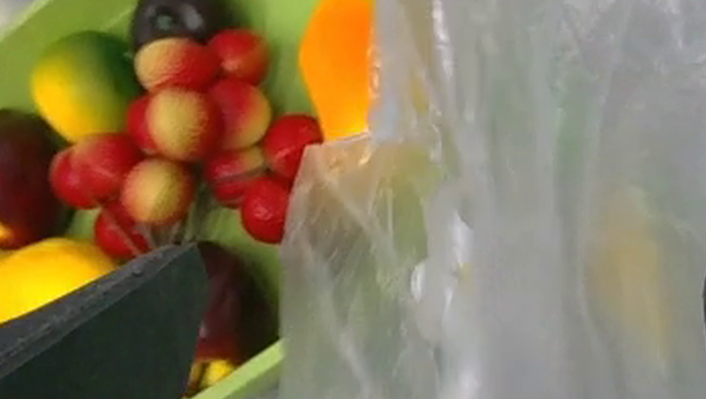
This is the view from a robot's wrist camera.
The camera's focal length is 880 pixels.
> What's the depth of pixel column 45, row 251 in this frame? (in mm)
547
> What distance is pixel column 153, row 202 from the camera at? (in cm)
47.7
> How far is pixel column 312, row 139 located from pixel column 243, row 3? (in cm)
13.5
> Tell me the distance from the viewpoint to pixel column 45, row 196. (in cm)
57.5
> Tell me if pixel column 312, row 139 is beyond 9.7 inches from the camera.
Yes.
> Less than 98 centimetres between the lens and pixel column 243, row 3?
Yes.
